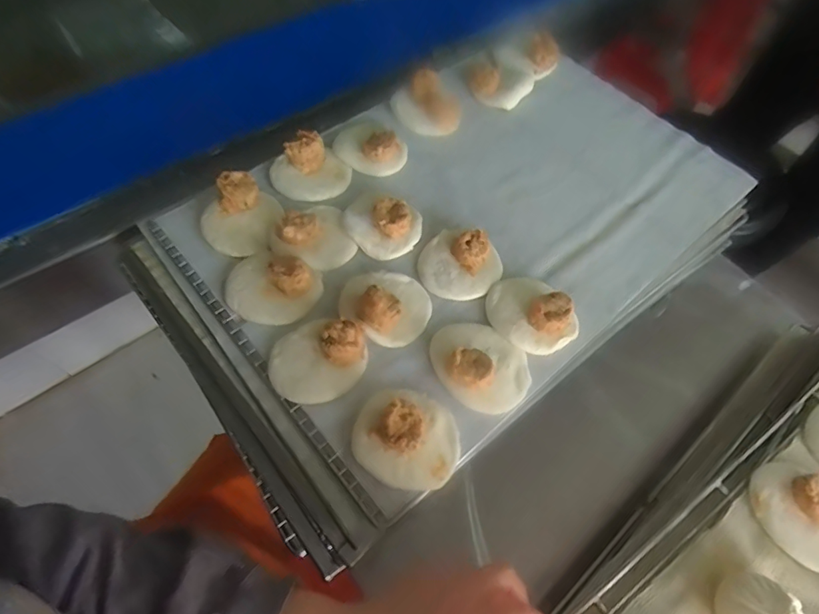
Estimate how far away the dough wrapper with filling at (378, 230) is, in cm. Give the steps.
Edges: (343, 224), (422, 224)
Physical size ≈ 8.3 cm
Size in pixels = 422 - 343 = 79 px
Focal length ≈ 480 px
Distance from the camera = focal length · physical size / size in pixels = 480 · 8.3 / 79 = 50.4 cm
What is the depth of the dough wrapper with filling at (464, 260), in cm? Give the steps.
Edges: (416, 265), (502, 265)
Physical size ≈ 8.8 cm
Size in pixels = 502 - 416 = 86 px
Distance from the camera = focal length · physical size / size in pixels = 480 · 8.8 / 86 = 49.1 cm
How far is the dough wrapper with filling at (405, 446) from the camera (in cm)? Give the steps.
Edges: (351, 442), (460, 442)
Physical size ≈ 9.0 cm
Size in pixels = 460 - 351 = 109 px
Distance from the camera = focal length · physical size / size in pixels = 480 · 9.0 / 109 = 39.6 cm
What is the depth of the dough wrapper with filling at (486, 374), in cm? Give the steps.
Edges: (433, 368), (529, 368)
Physical size ≈ 8.6 cm
Size in pixels = 529 - 433 = 96 px
Distance from the camera = focal length · physical size / size in pixels = 480 · 8.6 / 96 = 43.0 cm
